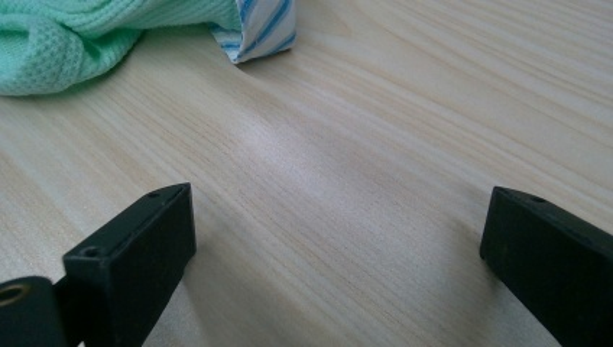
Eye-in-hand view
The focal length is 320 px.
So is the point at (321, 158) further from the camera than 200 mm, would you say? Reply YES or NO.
NO

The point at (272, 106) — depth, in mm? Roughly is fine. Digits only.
126

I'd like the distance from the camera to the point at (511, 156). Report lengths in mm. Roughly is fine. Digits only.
116

